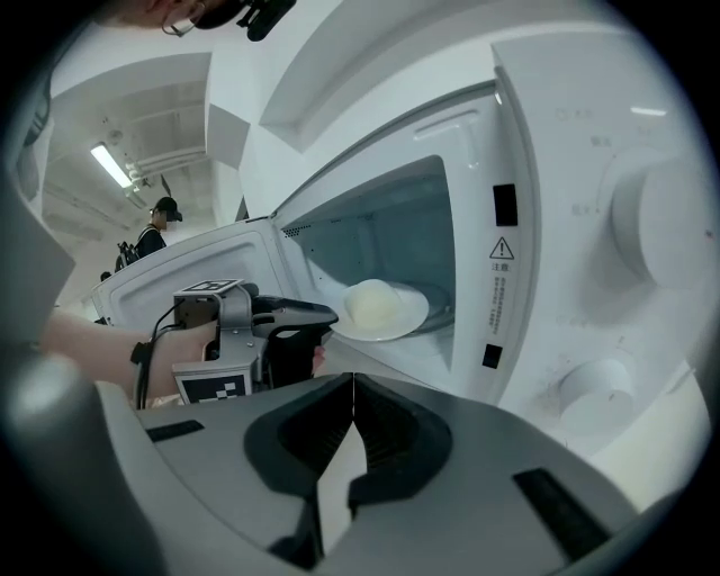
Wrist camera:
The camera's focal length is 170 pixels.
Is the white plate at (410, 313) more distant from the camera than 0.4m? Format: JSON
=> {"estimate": false}
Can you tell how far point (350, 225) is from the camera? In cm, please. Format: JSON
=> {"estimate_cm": 39.7}
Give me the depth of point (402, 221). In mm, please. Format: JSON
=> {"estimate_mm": 375}
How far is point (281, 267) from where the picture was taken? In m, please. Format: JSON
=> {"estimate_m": 0.297}
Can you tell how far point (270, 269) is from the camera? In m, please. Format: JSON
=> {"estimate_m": 0.285}
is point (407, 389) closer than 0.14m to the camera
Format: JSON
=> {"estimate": true}
